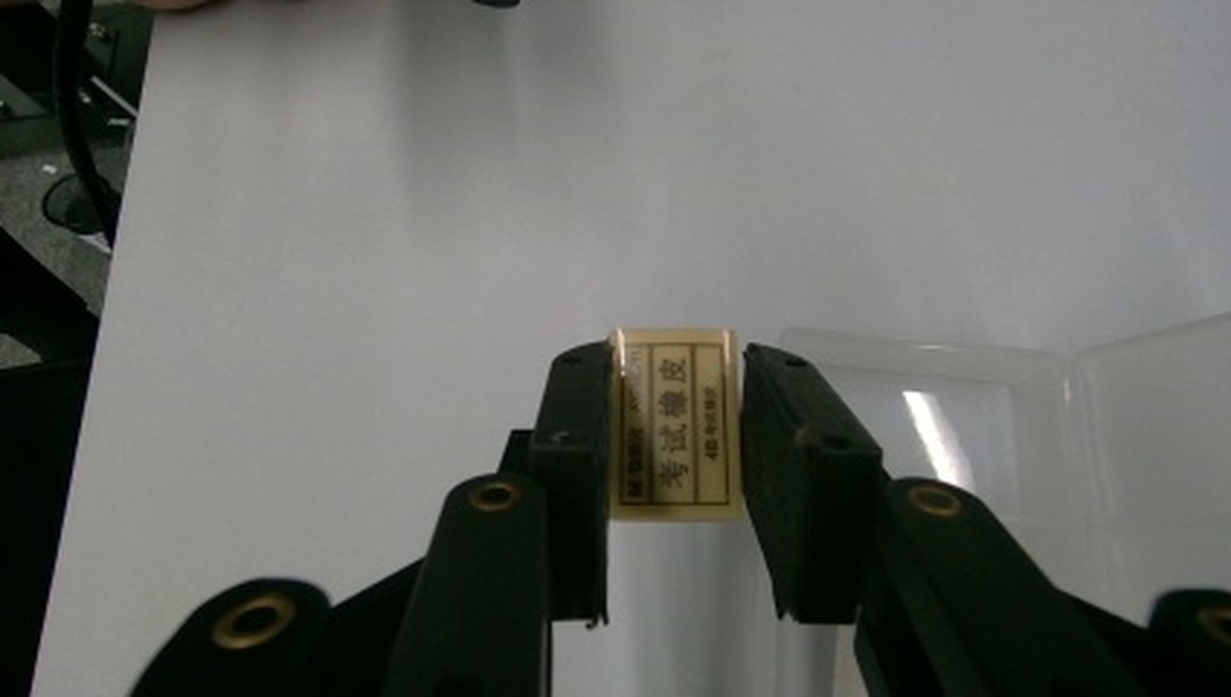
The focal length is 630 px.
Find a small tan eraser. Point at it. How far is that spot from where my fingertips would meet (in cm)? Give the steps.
Where the fingertips would meet: pixel (664, 385), depth ≈ 11.2 cm
Small tan eraser: pixel (677, 483), depth ≈ 8.6 cm
Forward = object depth − fingertip depth = 8.6 − 11.2 = -2.6 cm
Right of the fingertips ≈ 0.0 cm
Down from the fingertips ≈ 1.2 cm
Distance = √(forward² + right² + down²) = √((-2.6)² + 0.0² + 1.2²) = 2.9 cm
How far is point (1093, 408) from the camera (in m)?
0.17
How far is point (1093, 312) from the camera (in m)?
0.18
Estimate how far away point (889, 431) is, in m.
0.17
